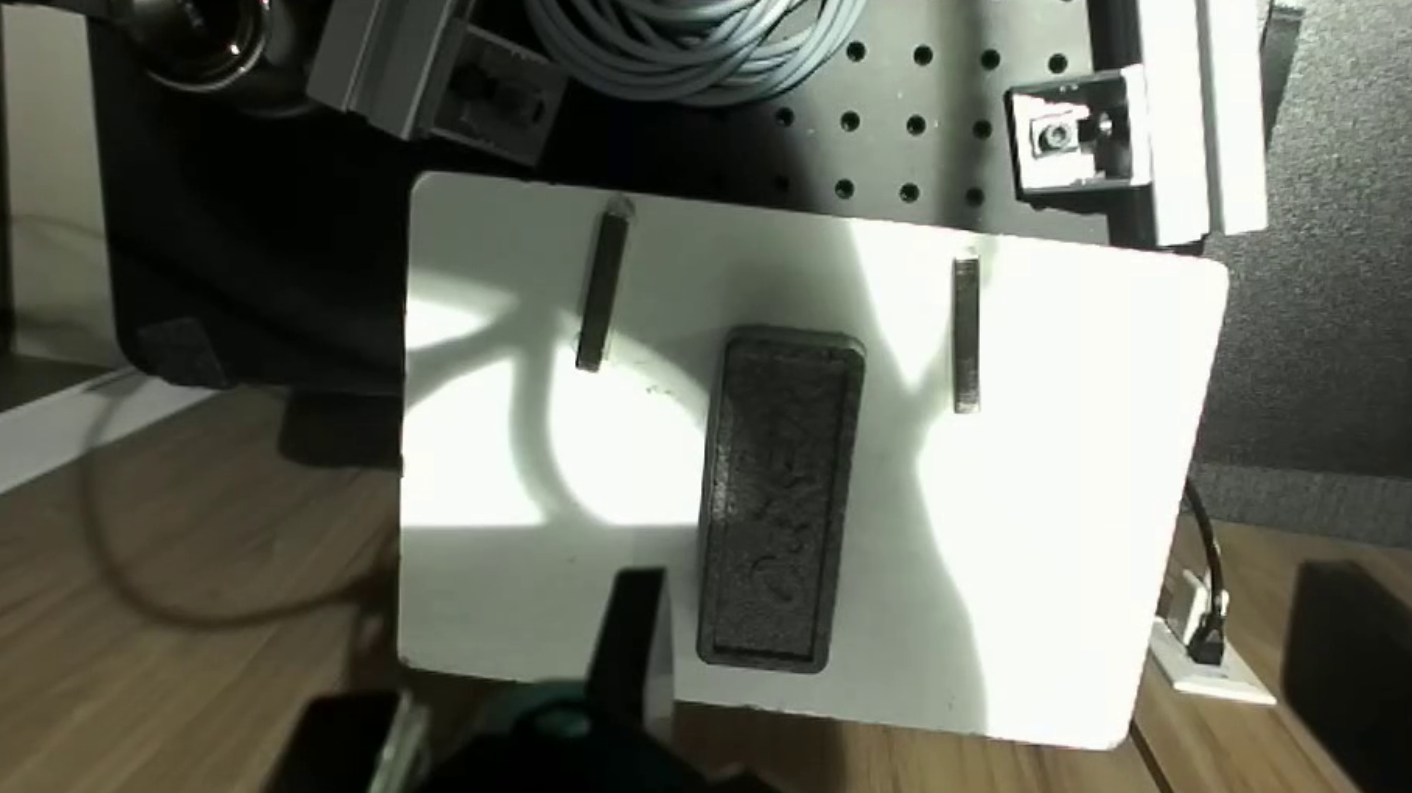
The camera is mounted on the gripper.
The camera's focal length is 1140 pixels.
what depth is the dark grey oblong block at
[A] 76 cm
[B] 42 cm
[B] 42 cm
Set the gripper width for the dark grey oblong block: how wide is it?
[A] 5 cm
[B] 3 cm
[A] 5 cm
Could you tell me how long the dark grey oblong block is in the real world?
[A] 7 cm
[B] 13 cm
[B] 13 cm
